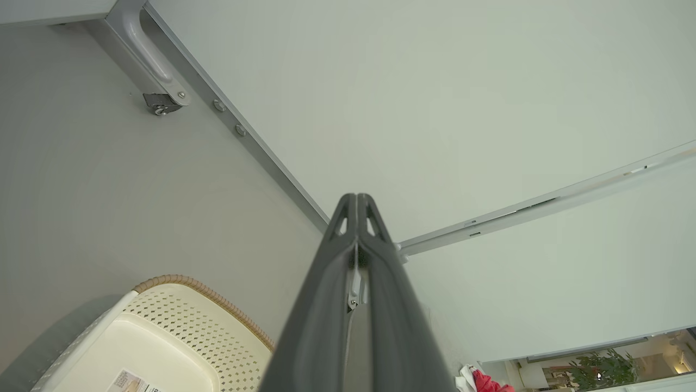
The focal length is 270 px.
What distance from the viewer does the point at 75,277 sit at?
0.356 m

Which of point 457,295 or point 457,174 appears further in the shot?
point 457,295

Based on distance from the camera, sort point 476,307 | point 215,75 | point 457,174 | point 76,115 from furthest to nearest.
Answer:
point 476,307 → point 457,174 → point 215,75 → point 76,115

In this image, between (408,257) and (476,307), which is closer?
(408,257)

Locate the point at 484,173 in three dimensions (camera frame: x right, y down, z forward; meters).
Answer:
(0.359, -0.041, 0.701)

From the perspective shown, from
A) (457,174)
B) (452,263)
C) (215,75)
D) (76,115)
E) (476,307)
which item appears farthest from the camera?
(476,307)

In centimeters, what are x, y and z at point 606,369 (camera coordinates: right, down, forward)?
(331.1, 231.9, 320.2)

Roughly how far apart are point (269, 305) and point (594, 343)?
1.364m

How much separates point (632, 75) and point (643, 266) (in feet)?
2.256

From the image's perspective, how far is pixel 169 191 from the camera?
517 millimetres

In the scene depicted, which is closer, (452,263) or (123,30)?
(123,30)

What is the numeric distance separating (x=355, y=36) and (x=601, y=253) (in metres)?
0.969

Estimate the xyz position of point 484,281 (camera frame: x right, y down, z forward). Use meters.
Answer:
(0.488, 0.332, 0.949)

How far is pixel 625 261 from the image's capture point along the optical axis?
81.3 cm

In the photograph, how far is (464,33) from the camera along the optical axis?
520 millimetres

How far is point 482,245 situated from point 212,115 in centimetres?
87.9

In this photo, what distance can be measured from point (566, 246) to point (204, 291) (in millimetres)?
982

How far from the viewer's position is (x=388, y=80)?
1.933ft

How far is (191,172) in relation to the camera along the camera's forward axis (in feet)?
1.881

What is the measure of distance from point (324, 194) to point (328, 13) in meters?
0.460

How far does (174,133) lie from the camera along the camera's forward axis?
22.61 inches

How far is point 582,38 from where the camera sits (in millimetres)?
493

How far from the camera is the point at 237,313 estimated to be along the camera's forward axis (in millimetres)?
387
